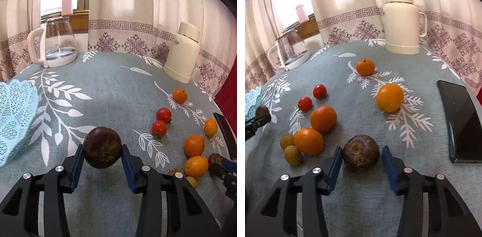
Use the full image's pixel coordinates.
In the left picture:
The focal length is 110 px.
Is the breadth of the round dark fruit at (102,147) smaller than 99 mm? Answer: yes
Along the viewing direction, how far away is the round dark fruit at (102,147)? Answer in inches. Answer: about 4.0 in
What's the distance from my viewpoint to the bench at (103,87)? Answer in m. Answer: about 0.250 m
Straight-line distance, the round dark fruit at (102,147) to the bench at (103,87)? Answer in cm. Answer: about 17.9 cm
